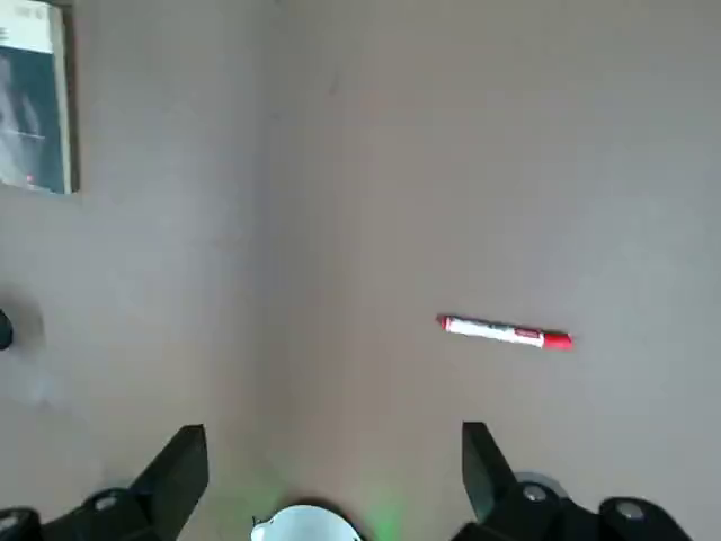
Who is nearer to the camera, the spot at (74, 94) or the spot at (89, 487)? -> the spot at (74, 94)
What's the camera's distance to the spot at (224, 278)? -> 55 cm
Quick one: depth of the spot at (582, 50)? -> 41 cm
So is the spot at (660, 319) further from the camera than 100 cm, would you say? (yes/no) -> no
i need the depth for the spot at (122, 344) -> 61 cm
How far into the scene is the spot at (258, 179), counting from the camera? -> 50 cm
